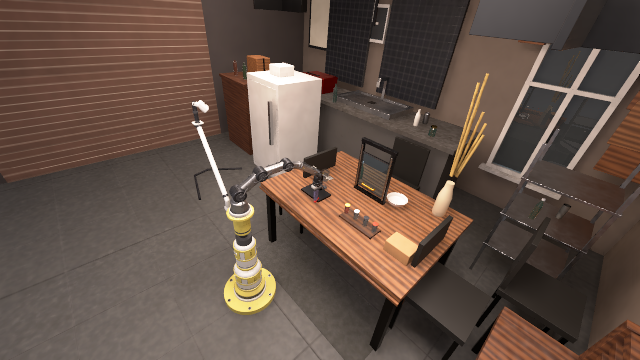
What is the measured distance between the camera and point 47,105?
3.088 meters

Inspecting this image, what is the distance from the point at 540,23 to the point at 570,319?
6.045 ft

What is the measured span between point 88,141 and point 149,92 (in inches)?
40.32

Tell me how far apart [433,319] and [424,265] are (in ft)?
1.090

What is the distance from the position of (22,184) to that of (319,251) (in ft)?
12.177

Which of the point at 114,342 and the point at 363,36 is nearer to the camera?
the point at 114,342

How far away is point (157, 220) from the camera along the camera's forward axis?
2.803 metres

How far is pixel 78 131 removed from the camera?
338.5 cm

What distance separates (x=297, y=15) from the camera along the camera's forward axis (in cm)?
475.2

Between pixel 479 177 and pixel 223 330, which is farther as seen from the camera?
pixel 479 177

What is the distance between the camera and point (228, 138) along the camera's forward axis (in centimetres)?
460.2

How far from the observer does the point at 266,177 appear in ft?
5.385

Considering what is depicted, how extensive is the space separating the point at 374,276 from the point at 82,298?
2.274m

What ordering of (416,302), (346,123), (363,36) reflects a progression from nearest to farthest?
(416,302) → (346,123) → (363,36)

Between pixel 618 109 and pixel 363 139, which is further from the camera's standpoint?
pixel 618 109

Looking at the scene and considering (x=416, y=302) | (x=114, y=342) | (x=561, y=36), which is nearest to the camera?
(x=561, y=36)

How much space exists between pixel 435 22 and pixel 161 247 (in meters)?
3.983

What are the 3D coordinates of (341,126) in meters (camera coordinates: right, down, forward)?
(0.294, -0.732, 3.553)

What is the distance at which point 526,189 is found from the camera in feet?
10.303

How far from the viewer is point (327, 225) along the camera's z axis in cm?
188.0

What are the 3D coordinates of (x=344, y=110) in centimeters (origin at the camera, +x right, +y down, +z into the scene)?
(31.6, -89.7, 334.9)

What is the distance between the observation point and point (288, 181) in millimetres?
2318

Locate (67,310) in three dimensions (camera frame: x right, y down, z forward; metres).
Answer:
(-1.903, 0.983, 1.956)
